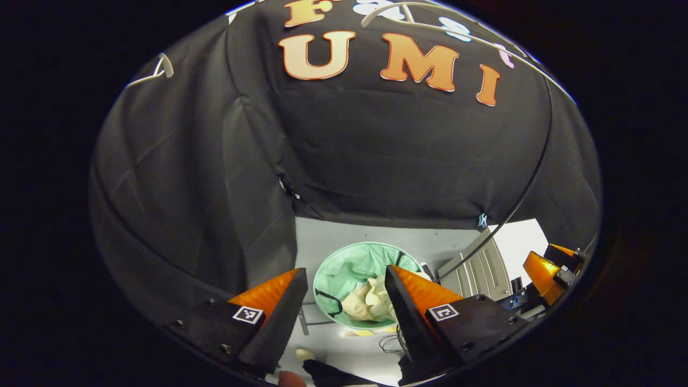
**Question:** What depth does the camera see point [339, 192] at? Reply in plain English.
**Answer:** Somewhere near 40.0 inches.

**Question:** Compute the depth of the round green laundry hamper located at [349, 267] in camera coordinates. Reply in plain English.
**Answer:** That's 25.6 inches.

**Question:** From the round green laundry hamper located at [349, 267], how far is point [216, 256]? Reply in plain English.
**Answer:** About 21.7 inches, straight-line.

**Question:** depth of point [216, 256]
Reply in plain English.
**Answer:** Estimated at 19.5 inches.

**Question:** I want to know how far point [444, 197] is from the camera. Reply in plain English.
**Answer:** Approximately 37.2 inches.

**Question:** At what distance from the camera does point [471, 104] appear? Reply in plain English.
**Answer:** It's roughly 20.5 inches from the lens.

